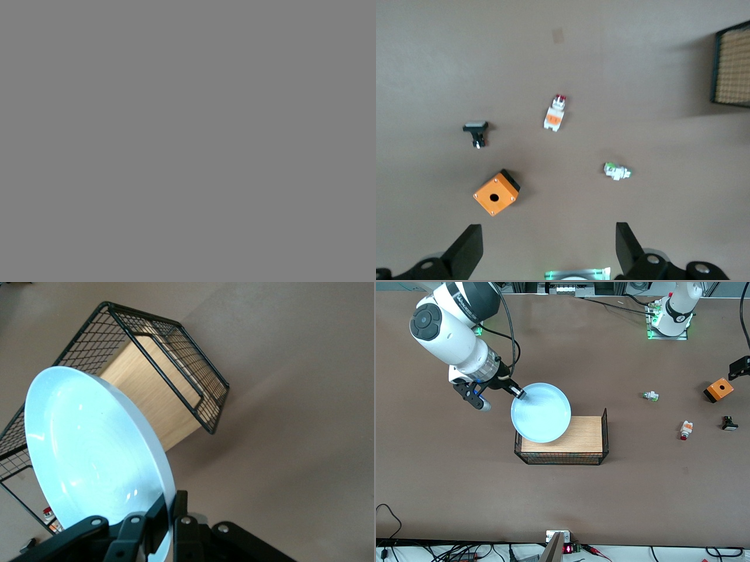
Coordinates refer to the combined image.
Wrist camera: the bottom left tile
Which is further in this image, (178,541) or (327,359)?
(327,359)

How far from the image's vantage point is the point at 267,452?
46.6 centimetres

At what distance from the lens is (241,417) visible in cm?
45.6

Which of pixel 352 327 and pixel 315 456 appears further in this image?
pixel 315 456

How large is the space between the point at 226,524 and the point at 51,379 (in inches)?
6.52

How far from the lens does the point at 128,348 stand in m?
0.301

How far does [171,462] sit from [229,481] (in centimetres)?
13.9

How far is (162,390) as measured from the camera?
12.15 inches

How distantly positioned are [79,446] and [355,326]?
43.9cm

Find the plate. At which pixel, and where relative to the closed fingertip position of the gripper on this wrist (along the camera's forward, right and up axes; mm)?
[88,452], offset (47, -83, 32)

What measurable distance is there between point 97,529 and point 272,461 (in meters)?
0.425

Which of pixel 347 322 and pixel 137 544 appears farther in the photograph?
pixel 347 322

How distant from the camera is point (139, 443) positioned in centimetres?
16.7

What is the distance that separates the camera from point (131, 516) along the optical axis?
118 millimetres

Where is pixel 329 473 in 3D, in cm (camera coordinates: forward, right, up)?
(45.0, 28.4, -10.2)

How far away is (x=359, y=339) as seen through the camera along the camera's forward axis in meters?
0.366

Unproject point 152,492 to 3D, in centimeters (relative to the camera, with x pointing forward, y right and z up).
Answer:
(17.3, -2.8, -5.4)

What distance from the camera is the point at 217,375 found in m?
0.425
